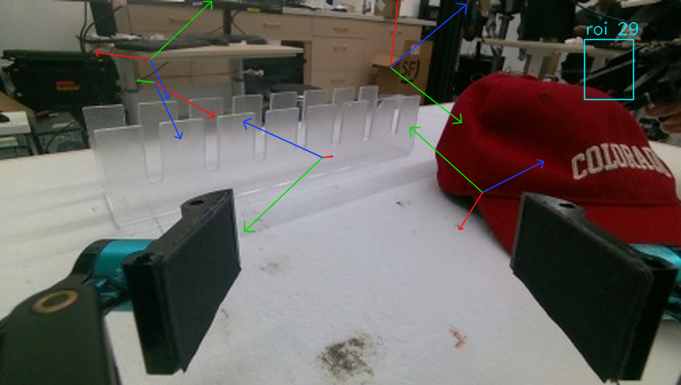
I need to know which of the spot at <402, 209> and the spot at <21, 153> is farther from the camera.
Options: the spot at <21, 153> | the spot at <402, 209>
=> the spot at <21, 153>
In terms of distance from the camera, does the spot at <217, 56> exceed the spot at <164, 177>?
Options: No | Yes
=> Yes
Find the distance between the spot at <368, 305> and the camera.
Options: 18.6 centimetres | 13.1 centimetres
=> 18.6 centimetres
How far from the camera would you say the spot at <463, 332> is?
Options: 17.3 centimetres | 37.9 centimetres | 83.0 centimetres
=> 17.3 centimetres
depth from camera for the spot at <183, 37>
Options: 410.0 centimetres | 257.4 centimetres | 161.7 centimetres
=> 161.7 centimetres
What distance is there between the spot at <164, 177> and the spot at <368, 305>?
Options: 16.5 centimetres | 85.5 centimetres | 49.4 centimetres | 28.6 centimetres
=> 16.5 centimetres
